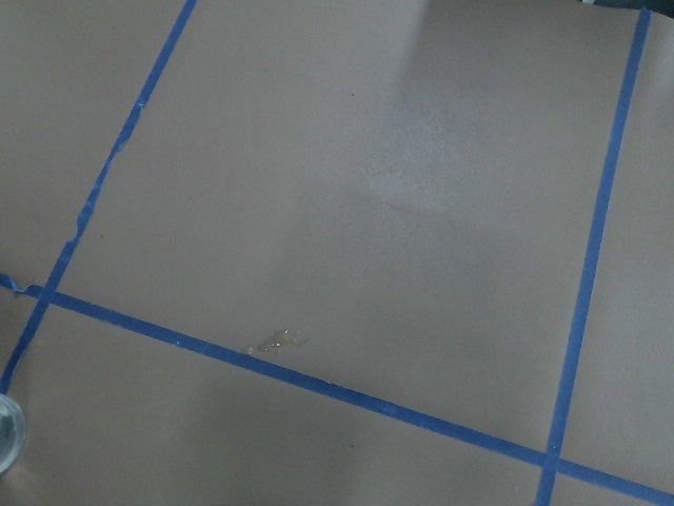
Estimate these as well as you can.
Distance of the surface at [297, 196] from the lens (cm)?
Maybe 40.4 cm.
